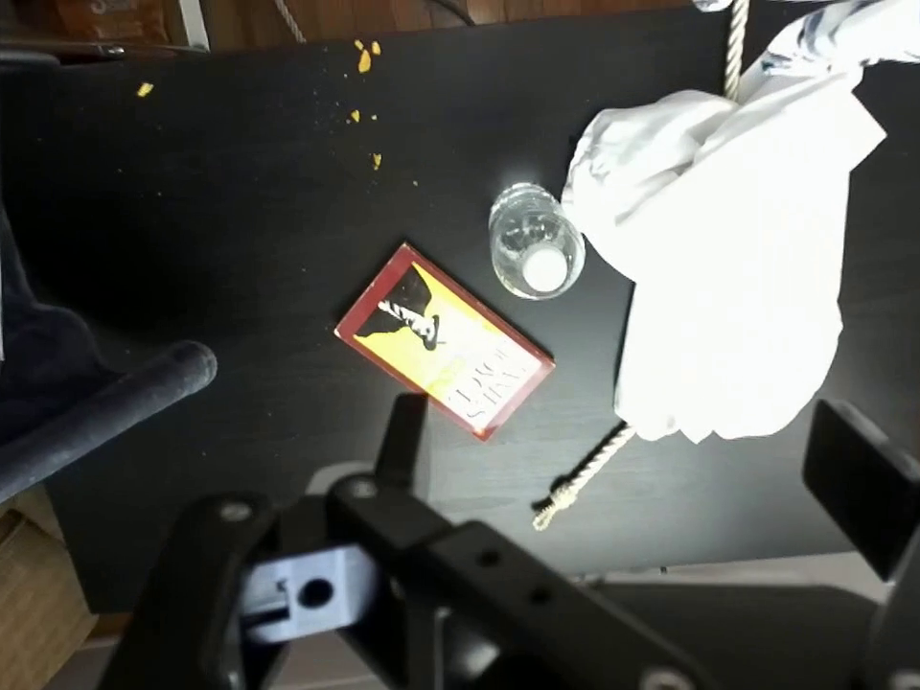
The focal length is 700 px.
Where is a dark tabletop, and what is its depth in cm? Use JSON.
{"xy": [253, 192], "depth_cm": 61.7}
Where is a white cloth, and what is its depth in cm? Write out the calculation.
Pixel: (731, 277)
Edge pixels: (624, 108), (840, 284)
Apparent size = sqrt((840 - 624)^2 + (284 - 108)^2) = 279 px
Real size: about 22.8 cm
Depth = focal length * real size / apparent size = 700 * 22.8 / 279 = 57.2 cm
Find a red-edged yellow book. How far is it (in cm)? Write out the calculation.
Pixel: (444, 345)
Edge pixels: (368, 285), (520, 405)
Apparent size = sqrt((520 - 368)^2 + (405 - 285)^2) = 194 px
Real size: about 18.4 cm
Depth = focal length * real size / apparent size = 700 * 18.4 / 194 = 66.4 cm
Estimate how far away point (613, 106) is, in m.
0.595
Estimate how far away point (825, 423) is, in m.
0.154
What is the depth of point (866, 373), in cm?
68.6
